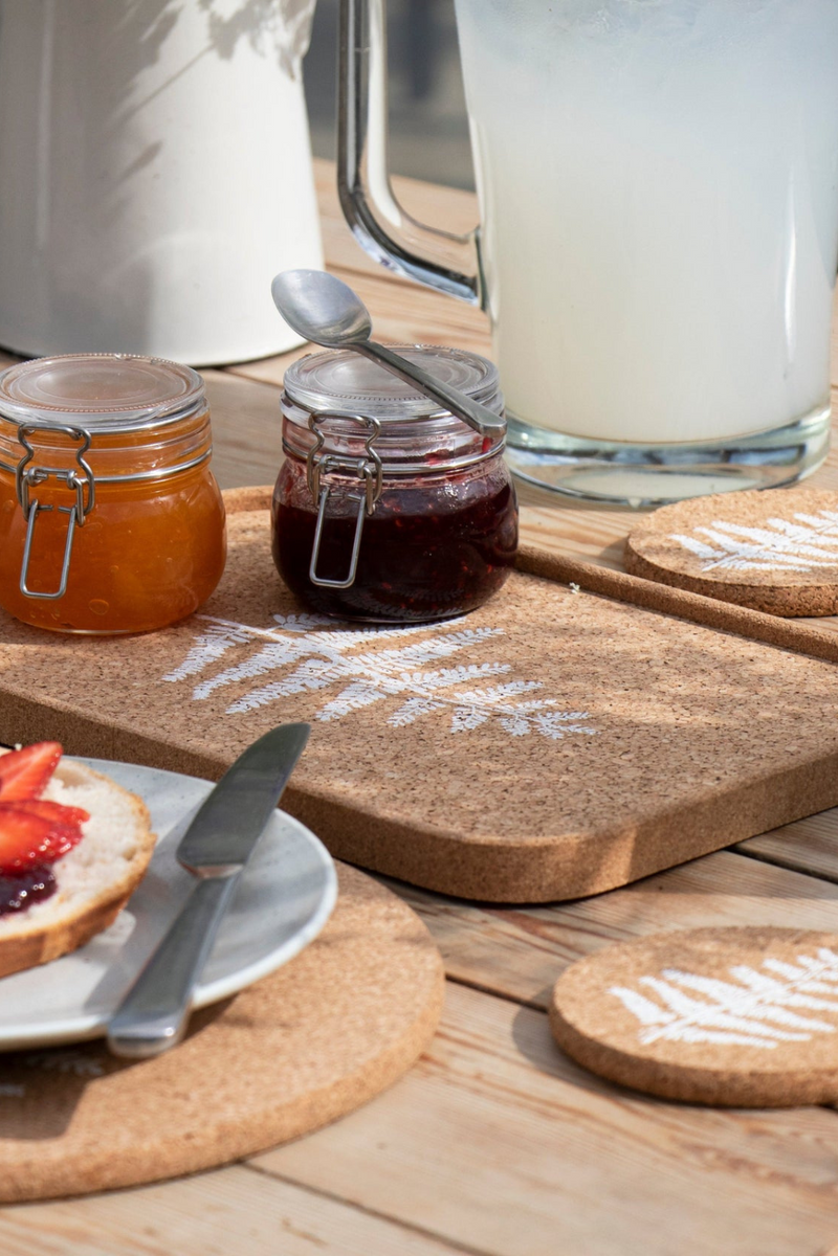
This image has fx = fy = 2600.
1. Okay, the butter knife versus the glass jar of red jam at pixel (391, 491): which one's closer to the camera? Use a full sentence.
Between the glass jar of red jam at pixel (391, 491) and the butter knife, the nearer to the camera turns out to be the butter knife.
2. Say the depth of the metal wire clasp at pixel (344, 469). Answer in cm. Use a full sentence.
Along the camera's viewing axis, the metal wire clasp at pixel (344, 469) is 91.6cm out.
3. How much jaw opening does the butter knife require (cm)? Use a full sentence.
A gripper closing on the butter knife needs an opening of about 1.8cm.
4. Tell me the actual length of the metal wire clasp at pixel (344, 469). Answer in cm. Use a full sentence.
The maximum extent of the metal wire clasp at pixel (344, 469) is roughly 6.1cm.
5. The jam jar glass lid at pixel (391, 404) — real length (cm)? Use a full sentence.
In real life, the jam jar glass lid at pixel (391, 404) is about 7.8cm long.
6. Set the gripper width for the glass jar of red jam at pixel (391, 491): how wide is it (cm)? Use a full sentence.
In reality, the glass jar of red jam at pixel (391, 491) is 8.4cm wide.
